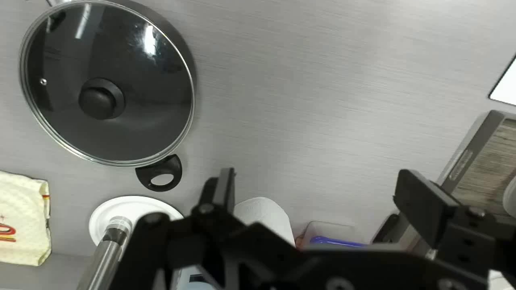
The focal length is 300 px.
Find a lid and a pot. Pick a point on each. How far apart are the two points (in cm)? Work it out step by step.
Lid: at (136, 120), depth ≈ 46.5 cm
Pot: at (179, 42), depth ≈ 45.1 cm
Offset in the image plane ≈ 13.8 cm
Depth offset = 46.5 − 45.1 = 1.4 cm
Distance = √(offset in the image plane² + depth offset²) = √(13.8² + 1.4²) = 13.9 cm
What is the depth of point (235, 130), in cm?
59.1
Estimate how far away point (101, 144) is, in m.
0.485
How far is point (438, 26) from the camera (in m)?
0.505
